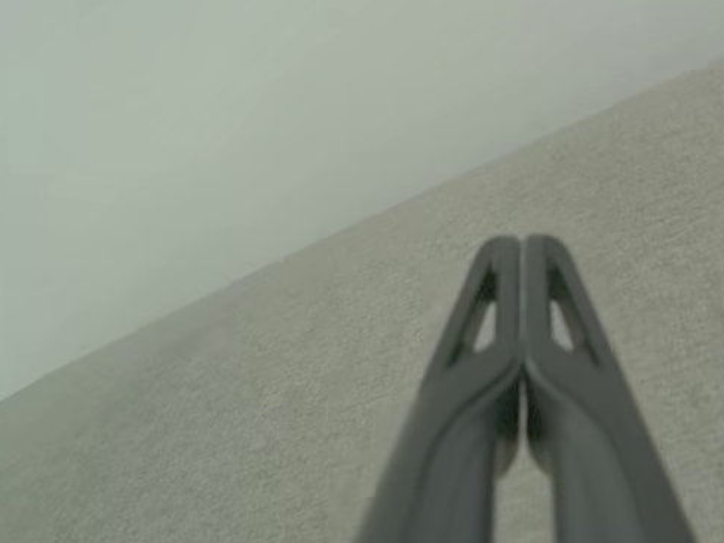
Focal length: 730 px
Give the depth of pixel (212, 113) relative to the camera.
Answer: Close to 75.6 cm.
Quick one: depth of pixel (714, 476)?
Answer: It's about 20.9 cm away.
How far away from the viewer does pixel (454, 417) sit?
Answer: I'd say 7.4 cm.
Depth check: which is nearer the camera, pixel (365, 319) or pixel (306, 500)?
Answer: Pixel (306, 500), it seems.
Quick one: pixel (193, 101) or pixel (586, 120), which is farther out from the camera?
Answer: The farther one is pixel (193, 101).
